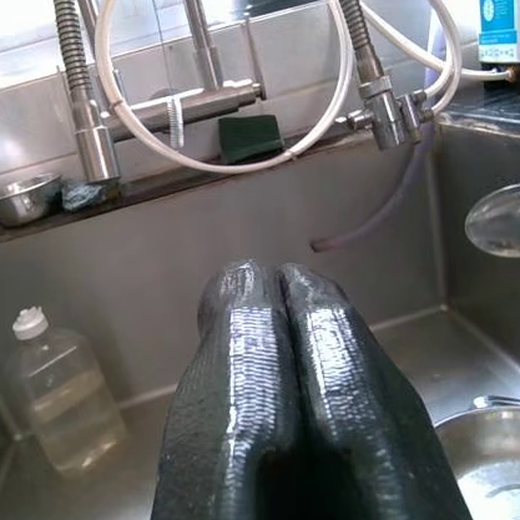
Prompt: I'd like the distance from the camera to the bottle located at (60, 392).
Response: 47.4 cm

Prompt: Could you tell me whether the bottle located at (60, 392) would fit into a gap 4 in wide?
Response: yes

